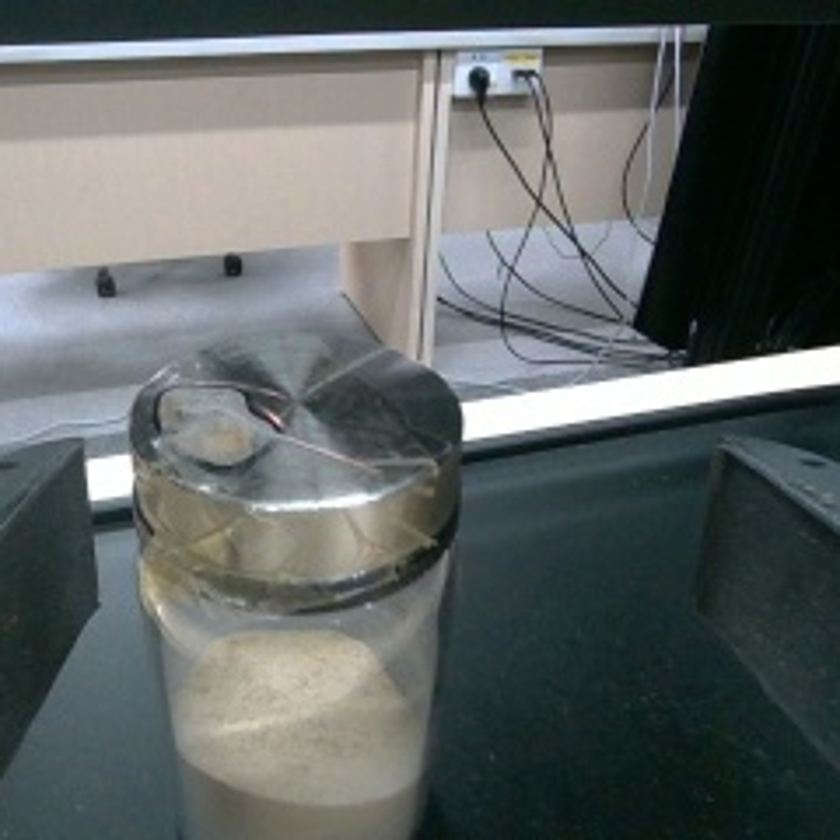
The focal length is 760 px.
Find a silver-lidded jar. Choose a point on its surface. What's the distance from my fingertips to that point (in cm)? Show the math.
Where the fingertips would meet: at (399, 470), depth ≈ 11.4 cm
Silver-lidded jar: at (292, 428), depth ≈ 11.6 cm
Forward = object depth - fingertip depth = 11.6 - 11.4 = 0.2 cm
Right of the fingertips ≈ -1.6 cm
Down from the fingertips ≈ -0.6 cm
Total distance = √(forward² + right² + down²) = √(0.2² + (-1.6)² + (-0.6)²) = 1.7 cm
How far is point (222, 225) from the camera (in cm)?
144.3
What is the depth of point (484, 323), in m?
1.94
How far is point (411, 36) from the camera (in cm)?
131.9
